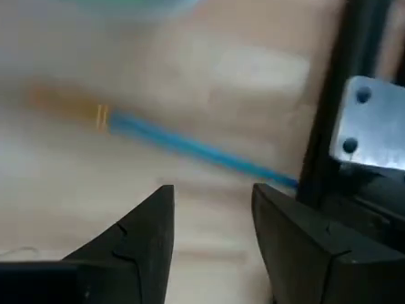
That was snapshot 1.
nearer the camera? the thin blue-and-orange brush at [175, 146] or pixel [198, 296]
thin blue-and-orange brush at [175, 146]

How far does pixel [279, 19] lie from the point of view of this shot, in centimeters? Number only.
17.6

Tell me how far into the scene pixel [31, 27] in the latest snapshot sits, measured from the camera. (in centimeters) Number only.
14.5

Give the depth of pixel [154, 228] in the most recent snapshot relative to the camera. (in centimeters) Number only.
7.2

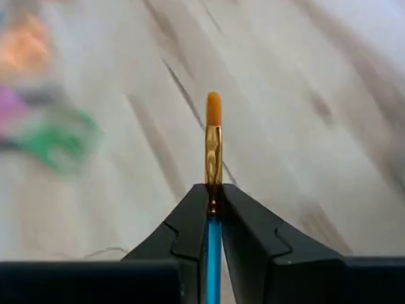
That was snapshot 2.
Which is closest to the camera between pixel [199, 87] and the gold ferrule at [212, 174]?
gold ferrule at [212, 174]

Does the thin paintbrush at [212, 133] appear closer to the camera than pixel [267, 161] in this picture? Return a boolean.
true

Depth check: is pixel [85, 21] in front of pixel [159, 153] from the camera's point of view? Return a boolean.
false

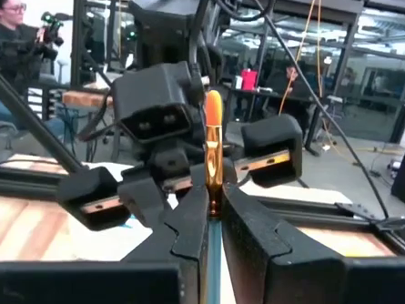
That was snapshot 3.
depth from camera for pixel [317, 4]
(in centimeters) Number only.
416.4

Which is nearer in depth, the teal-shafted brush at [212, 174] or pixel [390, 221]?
teal-shafted brush at [212, 174]

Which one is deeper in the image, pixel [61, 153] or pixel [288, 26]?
pixel [288, 26]

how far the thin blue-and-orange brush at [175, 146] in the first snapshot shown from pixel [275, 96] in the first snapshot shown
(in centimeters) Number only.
7.0

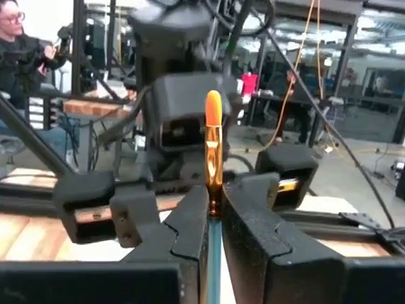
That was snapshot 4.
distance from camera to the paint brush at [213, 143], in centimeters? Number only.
10.5

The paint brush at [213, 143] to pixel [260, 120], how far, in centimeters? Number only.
446.5

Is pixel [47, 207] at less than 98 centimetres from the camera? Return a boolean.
true

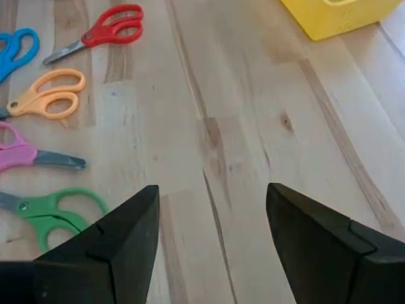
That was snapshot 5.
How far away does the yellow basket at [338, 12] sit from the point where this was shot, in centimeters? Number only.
27.6

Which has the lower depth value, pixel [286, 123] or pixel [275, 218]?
pixel [275, 218]

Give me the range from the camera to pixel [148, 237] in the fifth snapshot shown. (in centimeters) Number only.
8.6

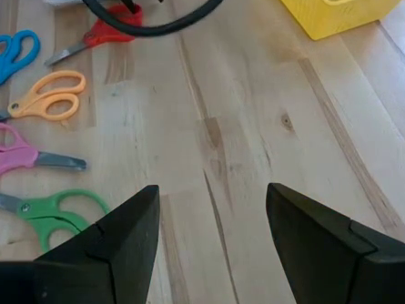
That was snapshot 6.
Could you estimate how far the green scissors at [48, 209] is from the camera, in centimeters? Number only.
23.3

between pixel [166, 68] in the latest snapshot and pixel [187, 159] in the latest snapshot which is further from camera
pixel [166, 68] in the latest snapshot

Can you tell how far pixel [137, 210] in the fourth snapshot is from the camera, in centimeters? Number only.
18.8

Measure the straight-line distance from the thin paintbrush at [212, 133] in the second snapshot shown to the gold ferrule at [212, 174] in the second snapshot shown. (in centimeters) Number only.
1.4

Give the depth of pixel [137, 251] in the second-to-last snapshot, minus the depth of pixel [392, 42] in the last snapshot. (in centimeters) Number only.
-23.8

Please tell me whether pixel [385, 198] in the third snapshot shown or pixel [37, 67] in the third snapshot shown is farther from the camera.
pixel [385, 198] in the third snapshot shown

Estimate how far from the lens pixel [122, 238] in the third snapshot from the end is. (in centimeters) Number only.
20.2

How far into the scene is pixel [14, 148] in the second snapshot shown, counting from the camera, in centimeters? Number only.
27.1

